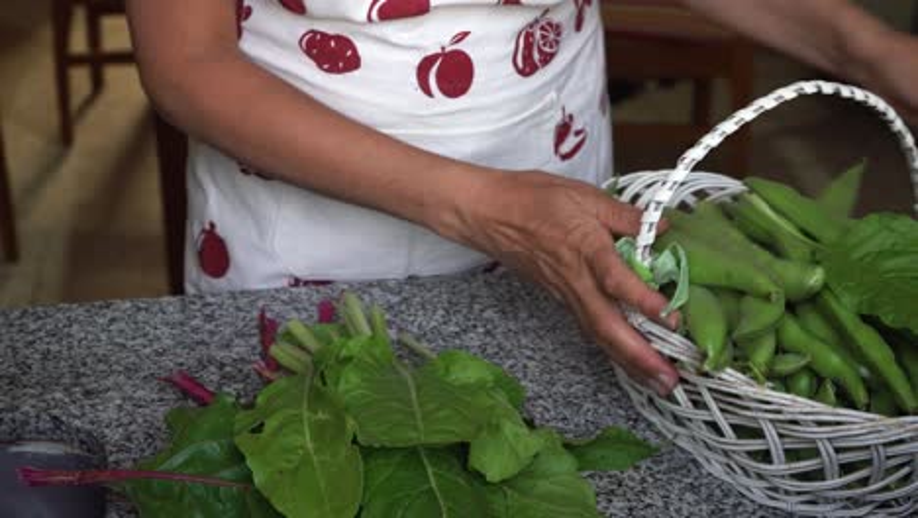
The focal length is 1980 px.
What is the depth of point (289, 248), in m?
1.697
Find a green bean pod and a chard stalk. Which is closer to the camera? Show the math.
Green bean pod: pixel (744, 246), depth ~ 139.4 cm
Chard stalk: pixel (112, 477), depth ~ 124.0 cm
Compare the depths: 124.0 < 139.4
Closer: chard stalk
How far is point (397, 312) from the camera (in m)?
1.557
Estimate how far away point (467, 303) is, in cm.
157.9
